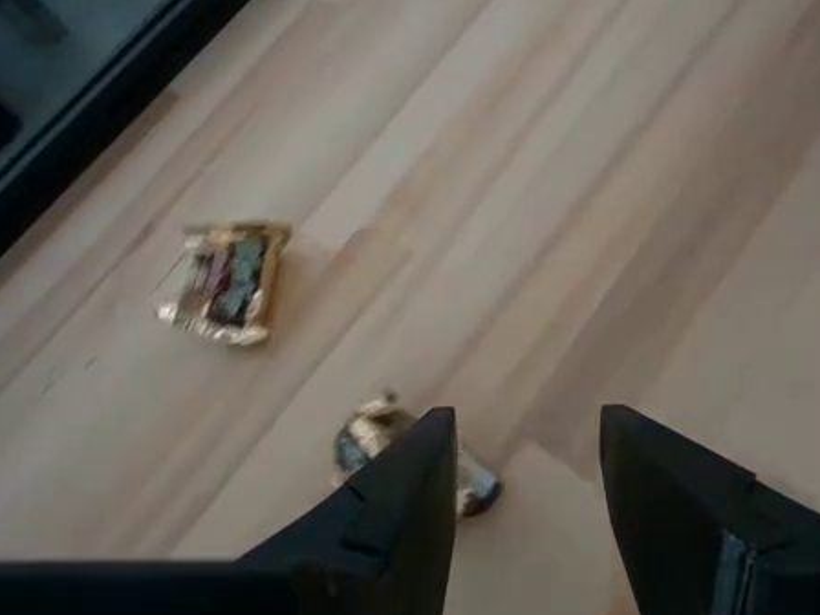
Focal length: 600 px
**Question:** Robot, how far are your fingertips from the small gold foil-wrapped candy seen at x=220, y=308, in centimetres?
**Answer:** 13.3

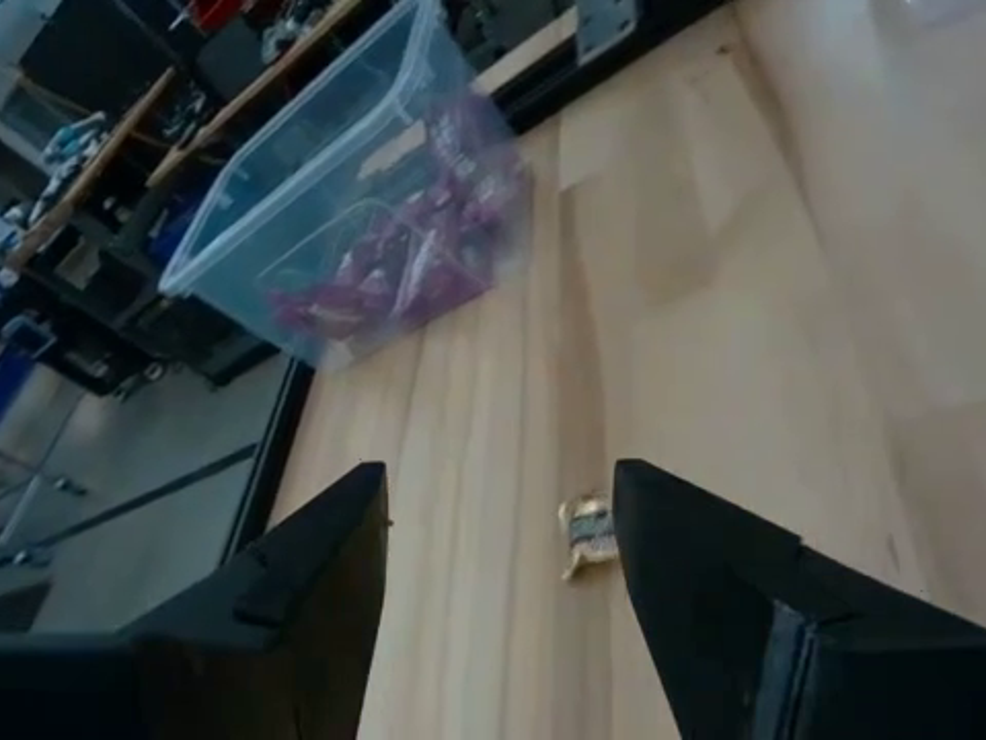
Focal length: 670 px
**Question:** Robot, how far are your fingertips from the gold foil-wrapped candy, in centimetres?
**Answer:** 19.4

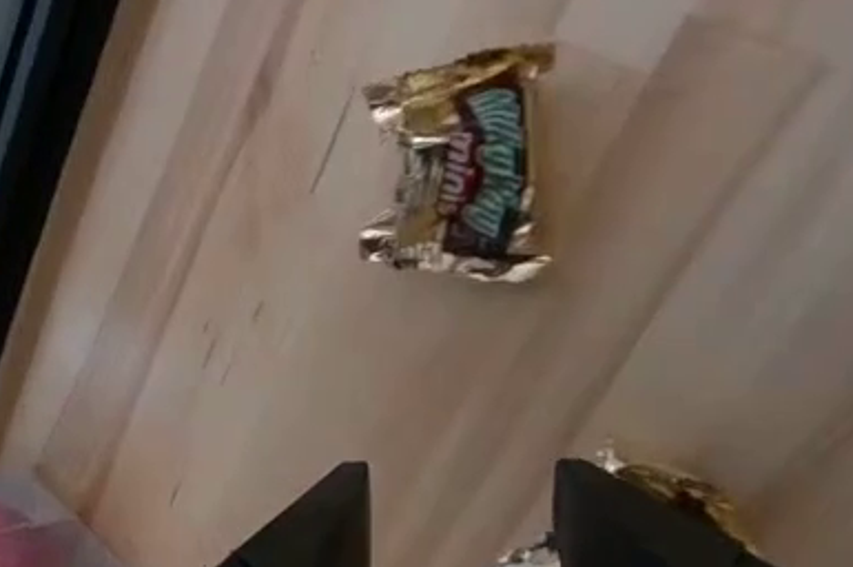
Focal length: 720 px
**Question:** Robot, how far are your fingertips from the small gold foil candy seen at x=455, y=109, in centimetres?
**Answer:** 7.3

